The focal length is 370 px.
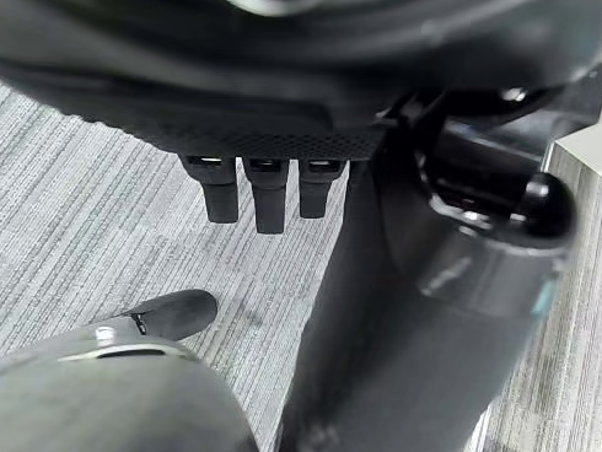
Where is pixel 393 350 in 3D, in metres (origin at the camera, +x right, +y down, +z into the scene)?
(0.016, 0.021, 0.063)

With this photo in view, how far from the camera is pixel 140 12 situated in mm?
47

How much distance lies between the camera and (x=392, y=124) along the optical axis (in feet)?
0.212

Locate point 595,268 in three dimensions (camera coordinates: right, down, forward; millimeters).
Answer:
(687, 99, 856)

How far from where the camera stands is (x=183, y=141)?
0.274 ft

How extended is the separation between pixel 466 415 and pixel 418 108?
5.6 centimetres

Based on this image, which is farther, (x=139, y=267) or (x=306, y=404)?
(x=139, y=267)

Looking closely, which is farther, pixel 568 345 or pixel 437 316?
pixel 568 345

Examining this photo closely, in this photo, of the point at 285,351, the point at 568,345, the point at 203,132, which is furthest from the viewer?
the point at 568,345

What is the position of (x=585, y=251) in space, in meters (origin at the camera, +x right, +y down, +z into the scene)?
(0.663, 0.059, 0.856)

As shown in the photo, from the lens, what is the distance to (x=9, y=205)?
543 mm

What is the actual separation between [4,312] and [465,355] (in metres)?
0.636

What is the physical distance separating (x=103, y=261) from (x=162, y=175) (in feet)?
0.518

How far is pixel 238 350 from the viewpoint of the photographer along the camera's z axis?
59.6 centimetres

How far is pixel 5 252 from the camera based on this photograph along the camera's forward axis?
0.532 m

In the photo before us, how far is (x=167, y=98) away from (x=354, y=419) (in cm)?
6.8

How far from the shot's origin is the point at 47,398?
142mm

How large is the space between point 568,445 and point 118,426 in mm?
949

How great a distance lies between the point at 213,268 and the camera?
60.6cm

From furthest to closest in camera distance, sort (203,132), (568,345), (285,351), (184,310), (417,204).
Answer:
(568,345), (285,351), (184,310), (203,132), (417,204)

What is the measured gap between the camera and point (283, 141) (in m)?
0.081

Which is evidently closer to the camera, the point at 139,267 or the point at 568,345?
the point at 139,267
